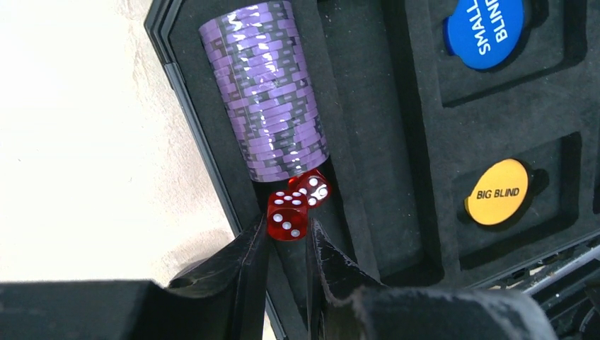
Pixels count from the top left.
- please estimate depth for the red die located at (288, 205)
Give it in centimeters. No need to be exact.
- 14 cm
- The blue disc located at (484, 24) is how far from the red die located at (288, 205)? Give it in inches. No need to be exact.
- 6 in
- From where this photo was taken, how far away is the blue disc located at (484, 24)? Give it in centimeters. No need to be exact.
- 17 cm
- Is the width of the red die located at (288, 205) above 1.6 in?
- nope
